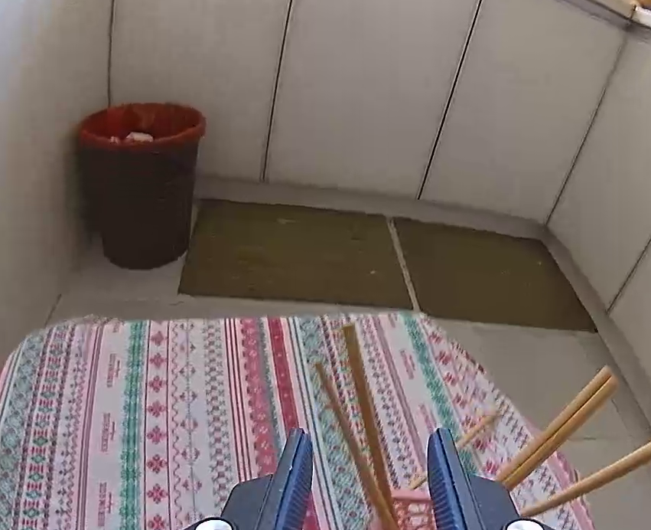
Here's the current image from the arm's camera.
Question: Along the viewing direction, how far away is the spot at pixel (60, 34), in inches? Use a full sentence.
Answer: From the lens, the spot at pixel (60, 34) is about 26.4 in away.

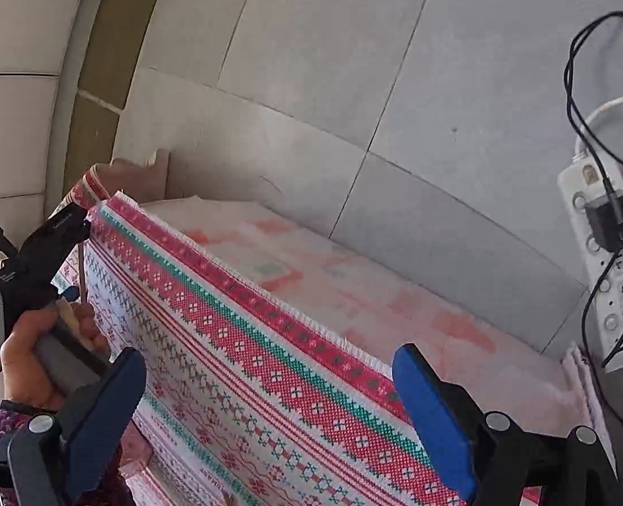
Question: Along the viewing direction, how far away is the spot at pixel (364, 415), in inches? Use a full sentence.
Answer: From the lens, the spot at pixel (364, 415) is about 6.3 in away.

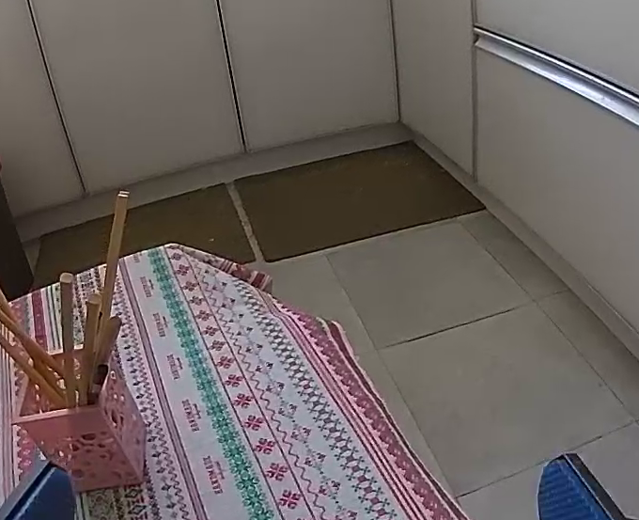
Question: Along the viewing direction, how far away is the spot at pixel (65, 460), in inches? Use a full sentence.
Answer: From the lens, the spot at pixel (65, 460) is about 16.1 in away.

